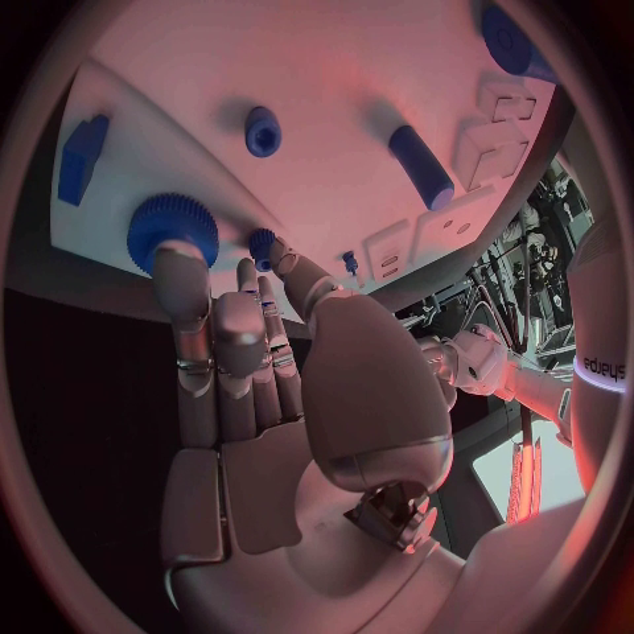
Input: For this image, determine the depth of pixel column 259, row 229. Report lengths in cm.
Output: about 12.0 cm
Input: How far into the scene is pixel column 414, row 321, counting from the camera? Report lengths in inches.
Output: about 54.6 in
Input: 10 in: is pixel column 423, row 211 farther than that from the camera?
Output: nope
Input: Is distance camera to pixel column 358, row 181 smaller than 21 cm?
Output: yep
